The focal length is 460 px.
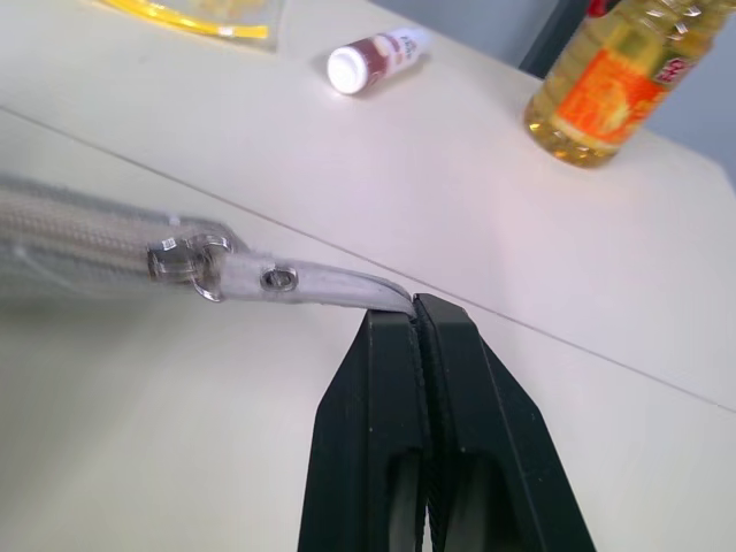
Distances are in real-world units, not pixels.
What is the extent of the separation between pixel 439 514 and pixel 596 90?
0.446 metres

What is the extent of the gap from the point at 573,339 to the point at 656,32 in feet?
0.889

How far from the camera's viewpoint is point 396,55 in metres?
0.429

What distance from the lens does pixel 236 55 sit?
1.264 ft

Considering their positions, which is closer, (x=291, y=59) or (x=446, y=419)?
(x=446, y=419)

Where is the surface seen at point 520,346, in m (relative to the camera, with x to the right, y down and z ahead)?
(0.100, 0.045, 0.285)

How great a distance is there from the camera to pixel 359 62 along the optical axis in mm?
387

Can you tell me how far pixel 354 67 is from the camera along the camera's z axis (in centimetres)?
38.8

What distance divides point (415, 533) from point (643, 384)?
0.991 feet

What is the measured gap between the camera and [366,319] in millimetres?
80

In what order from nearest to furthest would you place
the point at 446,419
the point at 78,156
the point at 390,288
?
1. the point at 446,419
2. the point at 390,288
3. the point at 78,156

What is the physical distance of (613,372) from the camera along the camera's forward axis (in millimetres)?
298

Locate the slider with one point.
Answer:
(185,260)

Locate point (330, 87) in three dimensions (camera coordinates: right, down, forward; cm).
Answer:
(-2.8, -16.5, 39.8)

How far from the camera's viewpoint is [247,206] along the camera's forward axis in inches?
11.12

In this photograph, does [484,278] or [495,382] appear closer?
[495,382]

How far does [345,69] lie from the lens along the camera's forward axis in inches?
15.26
